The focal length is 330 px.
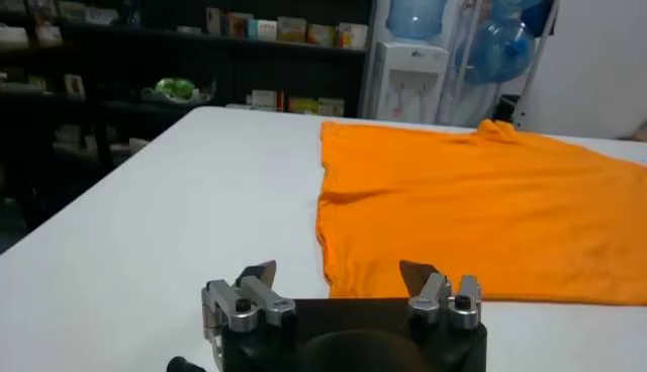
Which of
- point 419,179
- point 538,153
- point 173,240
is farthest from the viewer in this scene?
point 538,153

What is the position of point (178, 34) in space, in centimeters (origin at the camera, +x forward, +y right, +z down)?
(160.8, -72.3, -75.2)

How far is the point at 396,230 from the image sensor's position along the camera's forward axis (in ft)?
1.087

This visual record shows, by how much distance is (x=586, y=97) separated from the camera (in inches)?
77.88

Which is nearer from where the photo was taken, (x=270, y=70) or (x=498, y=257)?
(x=498, y=257)

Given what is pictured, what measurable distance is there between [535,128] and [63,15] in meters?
2.754

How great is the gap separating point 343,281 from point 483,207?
223 mm

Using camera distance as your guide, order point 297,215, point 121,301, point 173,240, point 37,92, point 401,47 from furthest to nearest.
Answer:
1. point 37,92
2. point 401,47
3. point 297,215
4. point 173,240
5. point 121,301

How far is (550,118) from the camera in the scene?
203.6 centimetres

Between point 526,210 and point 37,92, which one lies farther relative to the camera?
point 37,92

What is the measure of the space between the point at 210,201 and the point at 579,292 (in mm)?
353

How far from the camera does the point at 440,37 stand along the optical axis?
1.809 m

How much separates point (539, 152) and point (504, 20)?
51.72 inches

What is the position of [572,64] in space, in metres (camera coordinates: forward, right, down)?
(1.894, 1.420, -0.720)

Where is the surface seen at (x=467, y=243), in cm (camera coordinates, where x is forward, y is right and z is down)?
(32.4, 13.8, 5.3)

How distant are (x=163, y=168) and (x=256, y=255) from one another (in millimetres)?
212

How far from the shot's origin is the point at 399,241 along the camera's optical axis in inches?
12.43

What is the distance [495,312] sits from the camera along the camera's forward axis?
0.820 ft

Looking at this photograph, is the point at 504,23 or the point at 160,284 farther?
the point at 504,23

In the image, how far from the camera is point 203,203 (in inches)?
13.86

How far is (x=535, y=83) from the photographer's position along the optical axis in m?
1.945

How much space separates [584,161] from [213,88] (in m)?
1.790

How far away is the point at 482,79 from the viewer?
162.6cm
